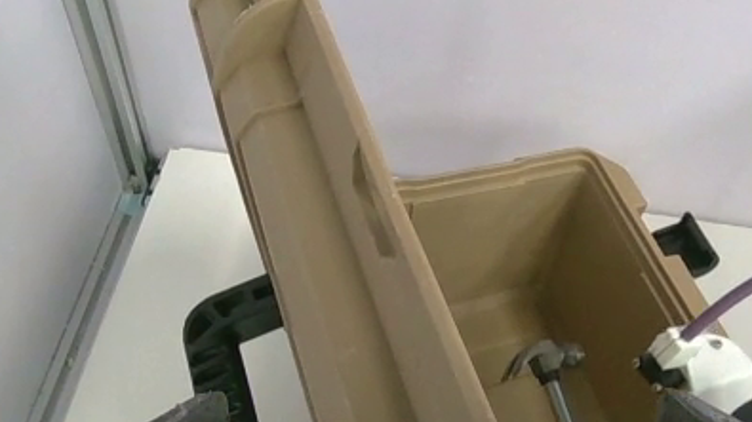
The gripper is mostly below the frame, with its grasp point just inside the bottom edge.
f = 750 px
- axial distance tip to the hammer at <547, 358>: 23.8 cm.
- the hammer at <547, 358> offset from gripper (L/R): Right 7.2 cm.
